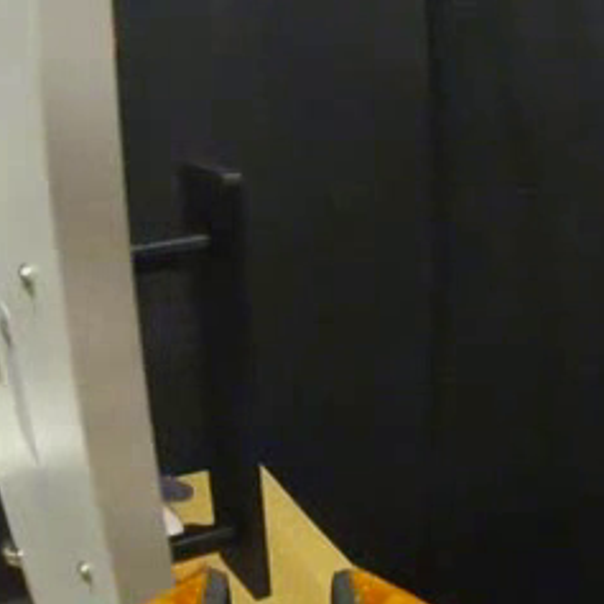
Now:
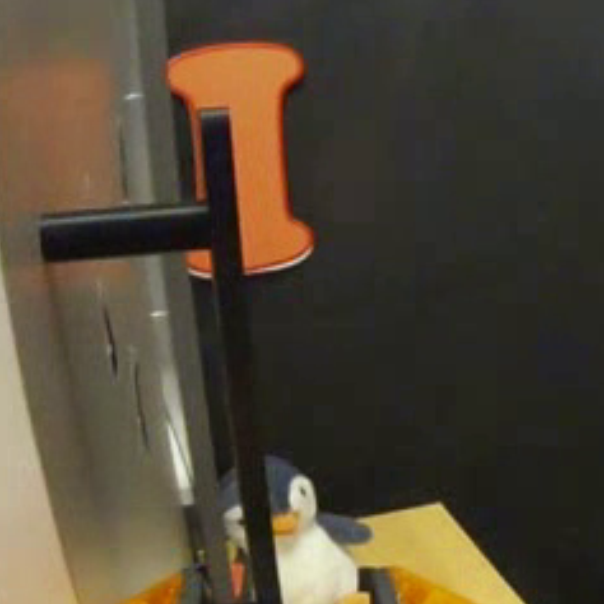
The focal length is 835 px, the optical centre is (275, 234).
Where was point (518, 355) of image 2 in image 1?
[321, 320]
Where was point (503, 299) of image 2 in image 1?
[305, 267]
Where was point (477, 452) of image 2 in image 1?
[281, 411]
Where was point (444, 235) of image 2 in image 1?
[248, 207]
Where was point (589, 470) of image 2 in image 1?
[394, 428]
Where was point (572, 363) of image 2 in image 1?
[373, 327]
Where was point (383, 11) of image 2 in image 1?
out of view
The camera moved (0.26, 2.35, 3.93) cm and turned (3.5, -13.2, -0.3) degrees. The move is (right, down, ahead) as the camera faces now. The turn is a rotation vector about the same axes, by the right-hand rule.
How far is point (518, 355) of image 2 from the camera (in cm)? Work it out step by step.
Match in image 1: (321, 320)
Lens distortion: too large to triangulate
Depth: about 104.8 cm
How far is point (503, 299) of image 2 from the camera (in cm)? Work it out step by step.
Match in image 1: (305, 267)
Lens distortion: too large to triangulate
Depth: about 103.3 cm
